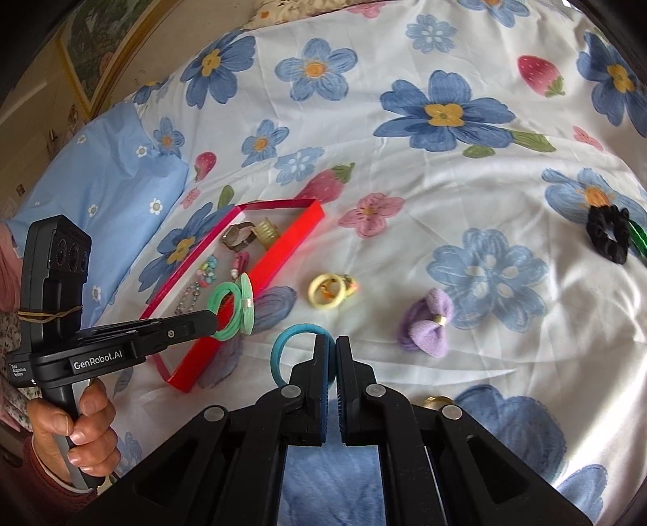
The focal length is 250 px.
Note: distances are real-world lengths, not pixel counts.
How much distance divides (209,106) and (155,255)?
423mm

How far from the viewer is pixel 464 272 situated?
184 mm

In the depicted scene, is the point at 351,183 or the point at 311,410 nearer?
the point at 311,410

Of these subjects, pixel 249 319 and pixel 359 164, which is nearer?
pixel 249 319

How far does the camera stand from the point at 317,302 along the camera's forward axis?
8.71 inches

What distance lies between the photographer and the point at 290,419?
6.9 cm

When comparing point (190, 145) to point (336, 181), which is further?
point (190, 145)

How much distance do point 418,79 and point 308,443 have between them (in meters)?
0.575

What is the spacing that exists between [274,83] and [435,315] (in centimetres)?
57.6

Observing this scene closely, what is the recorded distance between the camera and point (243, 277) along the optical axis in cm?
18.0

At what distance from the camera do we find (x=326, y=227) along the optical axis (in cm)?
30.4

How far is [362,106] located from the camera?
1.426ft

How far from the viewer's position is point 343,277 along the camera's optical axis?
0.227 m

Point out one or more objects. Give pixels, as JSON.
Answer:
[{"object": "blue hair tie", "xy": [293, 356]}]

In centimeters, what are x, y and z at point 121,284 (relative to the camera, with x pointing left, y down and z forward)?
(56.7, 2.1, 50.9)

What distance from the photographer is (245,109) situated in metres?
0.494

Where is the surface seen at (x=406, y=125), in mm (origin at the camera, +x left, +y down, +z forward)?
(-148, -287, 393)

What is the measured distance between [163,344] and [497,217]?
11.87 inches
